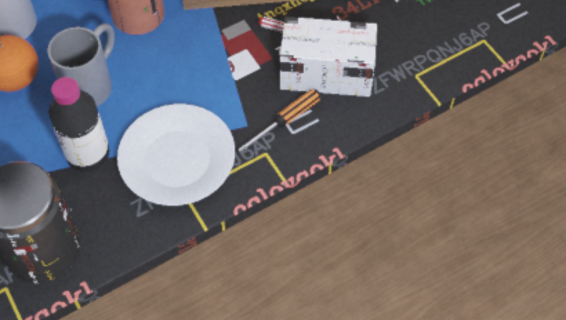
### Is it the mug located at column 0, row 6 or the point at column 333, row 255 that's closer to the camera? Answer in a sentence.
It looks like the mug located at column 0, row 6 is nearer.

### How far is the plate located at column 176, row 155 from me, looking through this camera, in centimeters? No need to be exact. Tell me briefly.
116 centimeters, roughly.

### Given the point at column 221, row 54 and the point at column 499, row 108, return the one closer to the camera. Answer in a sentence.
That's the point at column 221, row 54.

### Distance, the point at column 499, row 108 to the point at column 333, row 255, in centimeters? No need to be exact. Tell me briefly.
Around 53 centimeters.

### How far into the scene is the point at column 167, row 224, counting from the camera, in centimeters? No need to be exact. Tell me briefly.
Looks like 112 centimeters.

### What's the z-distance of the point at column 82, row 44 from the camera, in centimeters? No need to be exact. Tell me briefly.
Maybe 118 centimeters.

### Give me the range from the camera to the point at column 64, row 79. Give it in centimeters. No need to be exact. Tell me briefly.
Looks like 104 centimeters.

